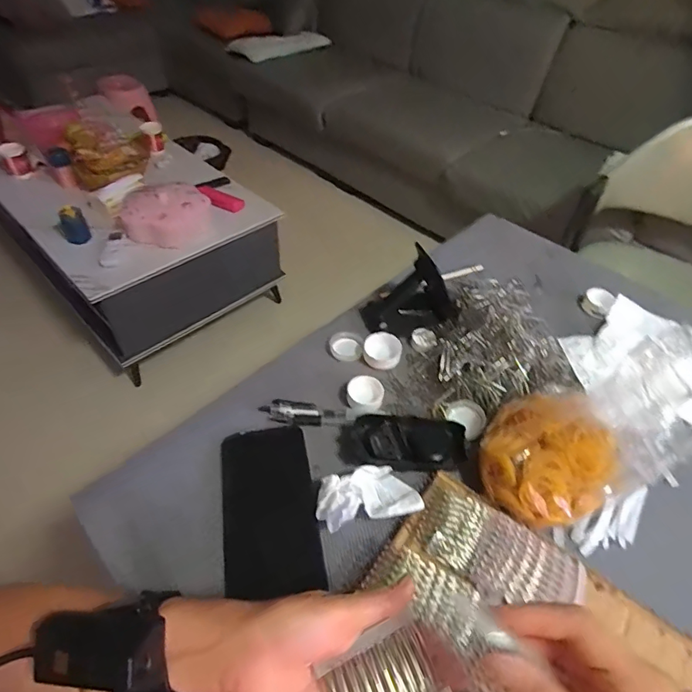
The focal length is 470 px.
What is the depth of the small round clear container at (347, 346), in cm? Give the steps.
Edges: (327, 346), (362, 346)
Actual size ≈ 4.3 cm
Size in the image = 362 - 327 = 35 px
Distance = focal length * actual size / size in the image = 470 * 4.3 / 35 = 57.7 cm
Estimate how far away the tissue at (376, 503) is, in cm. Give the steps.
Edges: (316, 517), (419, 493)
Actual size ≈ 9.5 cm
Size in the image = sqrt((419 - 316)^2 + (517 - 493)^2) = 106 px
Distance = focal length * actual size / size in the image = 470 * 9.5 / 106 = 42.1 cm
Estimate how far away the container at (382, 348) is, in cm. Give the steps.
Edges: (363, 350), (402, 350)
Actual size ≈ 4.7 cm
Size in the image = 402 - 363 = 39 px
Distance = focal length * actual size / size in the image = 470 * 4.7 / 39 = 56.6 cm
